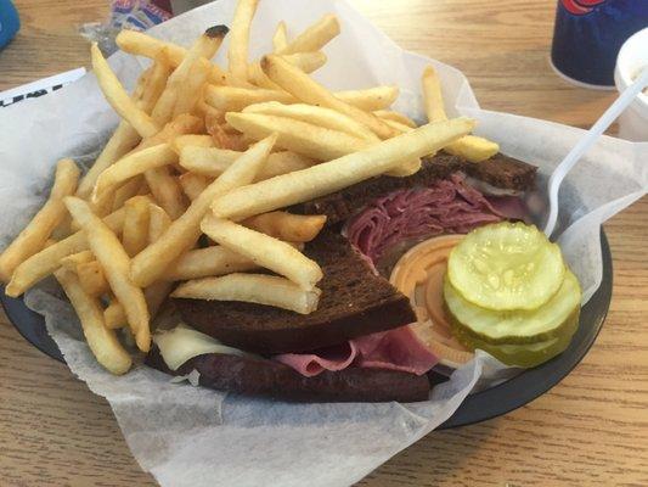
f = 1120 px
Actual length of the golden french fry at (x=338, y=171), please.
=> 10.7cm
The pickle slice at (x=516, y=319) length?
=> 4.8cm
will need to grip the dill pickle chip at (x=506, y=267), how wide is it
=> 4.6cm
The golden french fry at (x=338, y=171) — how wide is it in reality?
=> 1.1cm
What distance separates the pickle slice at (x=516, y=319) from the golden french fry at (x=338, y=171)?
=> 9.0cm
